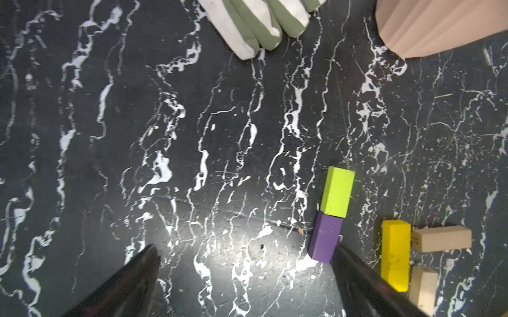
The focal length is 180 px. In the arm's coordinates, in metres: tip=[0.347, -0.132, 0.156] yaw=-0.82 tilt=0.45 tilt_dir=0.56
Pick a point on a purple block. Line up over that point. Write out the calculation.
Purple block: pixel (327, 225)
Spot straight below the gripper: (239, 191)
Offset right in the image: about 0.117 m
Offset up in the image: about -0.042 m
Image right, in the arm's axes = (cos(yaw), sin(yaw)) = (cos(-0.82), sin(-0.82)) = (0.682, -0.731)
Image up, in the arm's axes = (-sin(yaw), cos(yaw)) = (0.731, 0.682)
Move = offset right * image right + offset up * image up = 0.117 * (0.682, -0.731) + (-0.042) * (0.731, 0.682) = (0.049, -0.114) m
Goal = tip + move = (0.347, -0.132) + (0.049, -0.114) = (0.396, -0.246) m
Length of the move = sqrt(0.049^2 + (-0.114)^2) = 0.124 m
Already lined up (within 0.02 m)? 0.124 >= 0.02, so no
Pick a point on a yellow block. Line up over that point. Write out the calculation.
Yellow block: pixel (395, 243)
Spot straight below the gripper: (239, 191)
Offset right in the image: about 0.215 m
Offset up in the image: about -0.070 m
Image right, in the arm's axes = (cos(yaw), sin(yaw)) = (cos(-0.82), sin(-0.82)) = (0.682, -0.731)
Image up, in the arm's axes = (-sin(yaw), cos(yaw)) = (0.731, 0.682)
Move = offset right * image right + offset up * image up = 0.215 * (0.682, -0.731) + (-0.070) * (0.731, 0.682) = (0.095, -0.205) m
Goal = tip + move = (0.347, -0.132) + (0.095, -0.205) = (0.442, -0.337) m
Length of the move = sqrt(0.095^2 + (-0.205)^2) = 0.226 m
Already lined up (within 0.02 m)? 0.226 >= 0.02, so no
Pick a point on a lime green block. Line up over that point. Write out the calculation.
Lime green block: pixel (334, 203)
Spot straight below the gripper: (239, 191)
Offset right in the image: about 0.126 m
Offset up in the image: about -0.013 m
Image right, in the arm's axes = (cos(yaw), sin(yaw)) = (cos(-0.82), sin(-0.82)) = (0.682, -0.731)
Image up, in the arm's axes = (-sin(yaw), cos(yaw)) = (0.731, 0.682)
Move = offset right * image right + offset up * image up = 0.126 * (0.682, -0.731) + (-0.013) * (0.731, 0.682) = (0.076, -0.101) m
Goal = tip + move = (0.347, -0.132) + (0.076, -0.101) = (0.423, -0.233) m
Length of the move = sqrt(0.076^2 + (-0.101)^2) = 0.126 m
Already lined up (within 0.02 m)? 0.126 >= 0.02, so no
